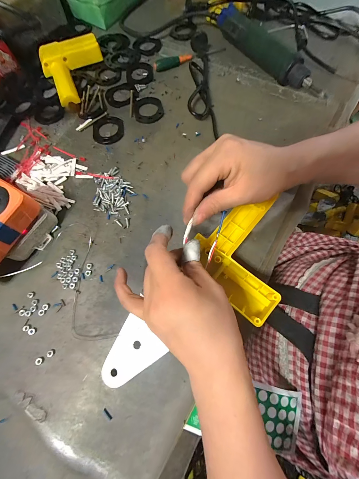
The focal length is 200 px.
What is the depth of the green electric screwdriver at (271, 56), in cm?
36.9
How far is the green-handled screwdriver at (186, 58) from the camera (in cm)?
39.1
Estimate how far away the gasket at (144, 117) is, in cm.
35.6
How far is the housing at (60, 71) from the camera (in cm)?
37.4
